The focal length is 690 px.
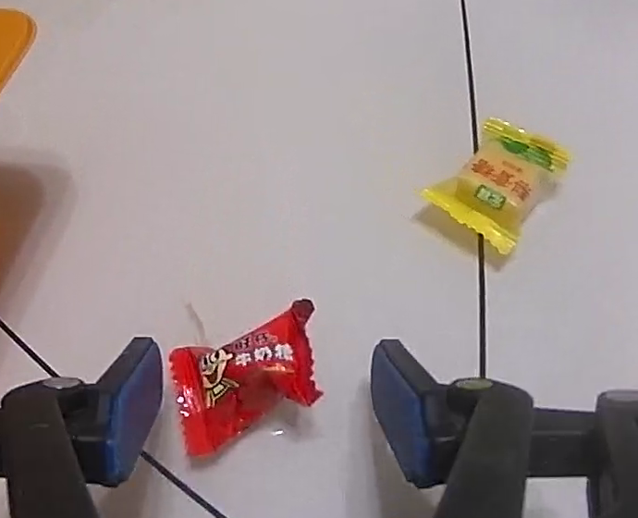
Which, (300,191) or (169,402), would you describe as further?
(300,191)

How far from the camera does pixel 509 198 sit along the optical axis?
199mm

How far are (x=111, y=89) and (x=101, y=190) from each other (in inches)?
2.14

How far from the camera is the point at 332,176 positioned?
225mm

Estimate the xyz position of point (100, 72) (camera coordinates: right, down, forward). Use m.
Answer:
(-0.089, -0.075, 0.264)

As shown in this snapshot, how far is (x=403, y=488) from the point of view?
6.47 inches

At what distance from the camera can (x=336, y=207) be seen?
0.22 m

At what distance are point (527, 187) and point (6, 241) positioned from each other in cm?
16.8

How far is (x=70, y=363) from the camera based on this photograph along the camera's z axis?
18.6 cm

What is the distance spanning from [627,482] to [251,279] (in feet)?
0.47

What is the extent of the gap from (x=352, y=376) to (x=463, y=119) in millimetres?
107

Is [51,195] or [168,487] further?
[51,195]

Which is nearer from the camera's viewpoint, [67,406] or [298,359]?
[67,406]

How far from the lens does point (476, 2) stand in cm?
28.4

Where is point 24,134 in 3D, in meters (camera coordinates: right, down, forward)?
(-0.112, -0.046, 0.243)

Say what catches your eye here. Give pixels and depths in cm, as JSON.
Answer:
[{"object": "red candy", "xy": [245, 379], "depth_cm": 16.2}]

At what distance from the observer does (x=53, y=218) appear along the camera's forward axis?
0.22 m

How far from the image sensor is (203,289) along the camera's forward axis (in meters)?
0.20
